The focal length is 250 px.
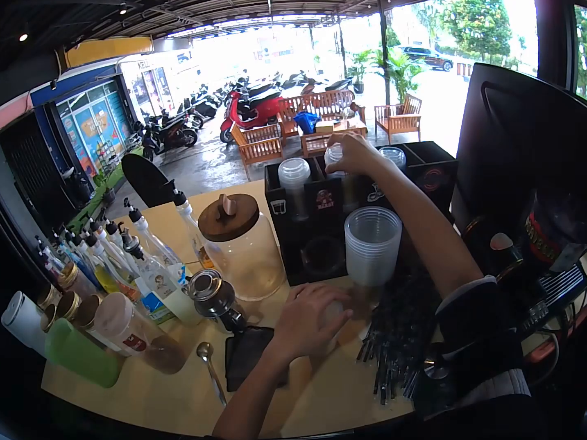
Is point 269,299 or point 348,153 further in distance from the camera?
point 269,299

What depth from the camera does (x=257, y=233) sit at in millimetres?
679

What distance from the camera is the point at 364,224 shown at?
40.9cm

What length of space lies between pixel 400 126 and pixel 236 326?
4.308 meters

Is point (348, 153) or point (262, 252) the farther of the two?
point (262, 252)

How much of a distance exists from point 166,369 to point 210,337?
0.427 feet

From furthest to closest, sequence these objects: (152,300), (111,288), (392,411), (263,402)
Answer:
(111,288)
(152,300)
(392,411)
(263,402)

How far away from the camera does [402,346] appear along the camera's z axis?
0.390m

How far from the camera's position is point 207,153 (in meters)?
5.133

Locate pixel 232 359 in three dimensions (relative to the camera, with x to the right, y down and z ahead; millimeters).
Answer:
(-127, 280, 444)

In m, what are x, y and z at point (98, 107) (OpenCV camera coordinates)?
(-6.166, -3.612, 5.560)

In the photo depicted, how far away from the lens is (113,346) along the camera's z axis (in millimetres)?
424

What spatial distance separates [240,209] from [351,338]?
1.095ft

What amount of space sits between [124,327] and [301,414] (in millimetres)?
340

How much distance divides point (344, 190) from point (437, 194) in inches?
8.57

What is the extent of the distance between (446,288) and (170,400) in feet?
1.811

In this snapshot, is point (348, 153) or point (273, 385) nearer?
point (273, 385)

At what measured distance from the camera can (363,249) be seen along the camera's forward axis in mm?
400

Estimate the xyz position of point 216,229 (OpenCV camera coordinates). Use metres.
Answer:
(-0.141, 0.016, 0.444)

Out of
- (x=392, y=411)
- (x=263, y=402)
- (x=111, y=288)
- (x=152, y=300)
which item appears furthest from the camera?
(x=111, y=288)

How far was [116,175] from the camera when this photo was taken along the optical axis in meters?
4.725

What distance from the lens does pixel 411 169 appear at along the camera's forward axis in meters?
0.454

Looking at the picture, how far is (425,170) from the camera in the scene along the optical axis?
1.483 feet
